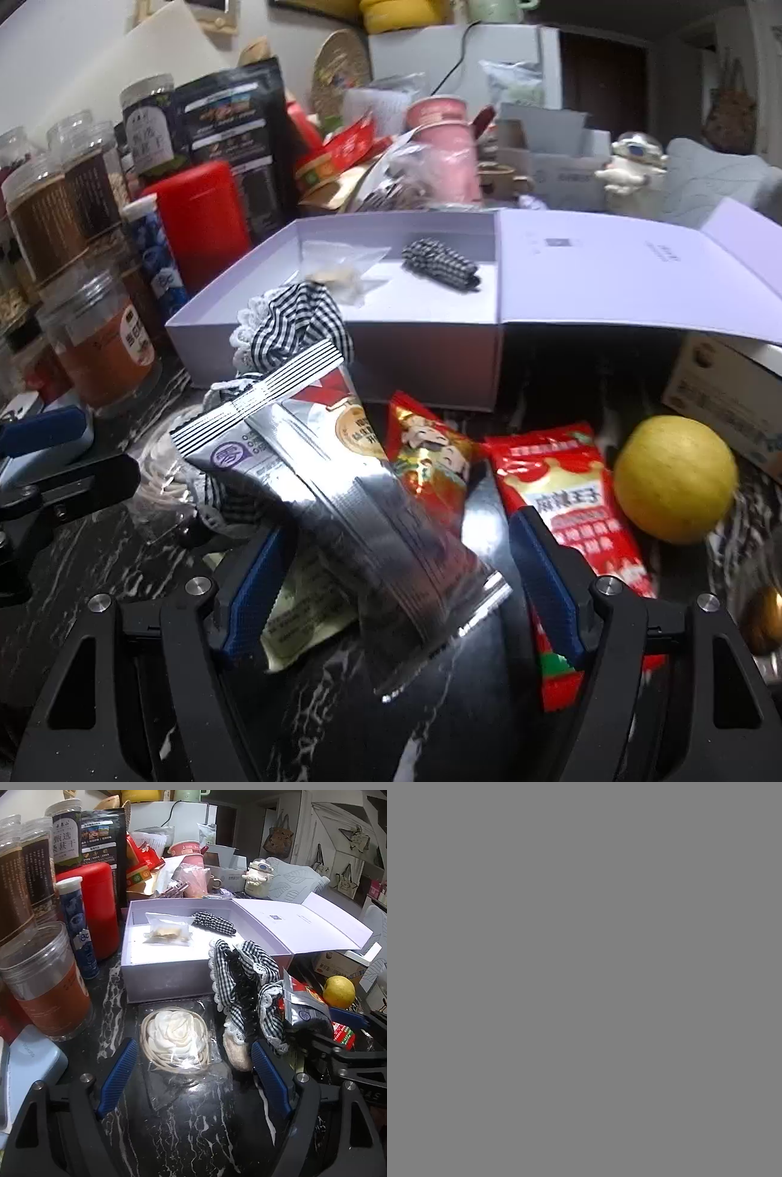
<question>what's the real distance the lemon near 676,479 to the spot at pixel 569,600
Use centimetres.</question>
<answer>approximately 8.3 centimeters</answer>
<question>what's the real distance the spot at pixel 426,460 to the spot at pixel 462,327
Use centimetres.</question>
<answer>approximately 6.7 centimeters</answer>
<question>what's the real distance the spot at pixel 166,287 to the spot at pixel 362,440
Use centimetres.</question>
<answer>approximately 27.7 centimeters</answer>
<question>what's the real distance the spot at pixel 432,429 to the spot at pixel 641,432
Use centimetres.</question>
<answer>approximately 9.3 centimeters</answer>
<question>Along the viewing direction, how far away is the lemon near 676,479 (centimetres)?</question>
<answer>approximately 10.8 centimeters</answer>
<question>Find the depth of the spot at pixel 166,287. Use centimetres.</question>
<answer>approximately 27.8 centimeters</answer>
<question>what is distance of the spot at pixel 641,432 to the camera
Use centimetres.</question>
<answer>approximately 13.1 centimeters</answer>
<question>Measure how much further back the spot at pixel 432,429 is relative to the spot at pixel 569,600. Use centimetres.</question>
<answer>approximately 9.3 centimeters</answer>
